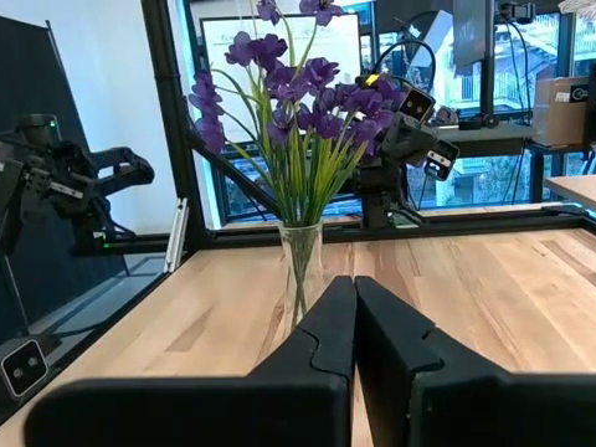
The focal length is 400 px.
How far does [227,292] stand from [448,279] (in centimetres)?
32.3

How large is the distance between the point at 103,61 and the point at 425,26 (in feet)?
8.01

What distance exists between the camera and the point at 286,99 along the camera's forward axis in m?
0.35

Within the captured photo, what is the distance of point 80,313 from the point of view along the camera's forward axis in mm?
2679

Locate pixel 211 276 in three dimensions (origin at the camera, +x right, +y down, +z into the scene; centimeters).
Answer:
(-14.4, 8.8, 68.3)

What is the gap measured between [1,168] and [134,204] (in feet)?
8.97

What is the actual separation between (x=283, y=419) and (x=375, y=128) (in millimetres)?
335

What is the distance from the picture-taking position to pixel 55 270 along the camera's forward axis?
2.56 metres

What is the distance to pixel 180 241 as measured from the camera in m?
0.77

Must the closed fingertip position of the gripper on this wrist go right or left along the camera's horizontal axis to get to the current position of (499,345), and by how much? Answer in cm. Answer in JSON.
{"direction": "right", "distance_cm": 19.3}

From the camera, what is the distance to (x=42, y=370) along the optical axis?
0.44 metres

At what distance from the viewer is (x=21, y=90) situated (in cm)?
226.5

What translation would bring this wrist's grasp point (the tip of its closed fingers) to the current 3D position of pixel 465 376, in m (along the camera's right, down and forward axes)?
(0.008, 0.003, -0.052)

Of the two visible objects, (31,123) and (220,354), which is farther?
(31,123)

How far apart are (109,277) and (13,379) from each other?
295.0 centimetres

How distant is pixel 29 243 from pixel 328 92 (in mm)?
2563

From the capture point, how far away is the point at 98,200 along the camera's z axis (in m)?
0.86

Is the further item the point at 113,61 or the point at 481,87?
the point at 113,61

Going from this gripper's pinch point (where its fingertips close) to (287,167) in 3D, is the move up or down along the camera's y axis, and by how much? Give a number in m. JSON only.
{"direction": "up", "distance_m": 0.072}

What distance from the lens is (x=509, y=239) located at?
0.68m

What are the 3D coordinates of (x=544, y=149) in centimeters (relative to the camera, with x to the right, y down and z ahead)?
(145.4, -43.6, 229.9)

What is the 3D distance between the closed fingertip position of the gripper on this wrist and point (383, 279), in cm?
49.8

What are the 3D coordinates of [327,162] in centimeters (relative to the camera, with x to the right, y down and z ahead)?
(2.8, -5.7, 37.5)

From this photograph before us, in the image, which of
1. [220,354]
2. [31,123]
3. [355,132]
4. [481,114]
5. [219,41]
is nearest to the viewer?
[355,132]

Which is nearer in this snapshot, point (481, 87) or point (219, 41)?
point (481, 87)

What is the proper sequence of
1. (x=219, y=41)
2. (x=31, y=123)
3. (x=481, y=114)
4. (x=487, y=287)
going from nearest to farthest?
(x=487, y=287) < (x=31, y=123) < (x=481, y=114) < (x=219, y=41)

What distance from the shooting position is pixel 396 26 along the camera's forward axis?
321.6 centimetres
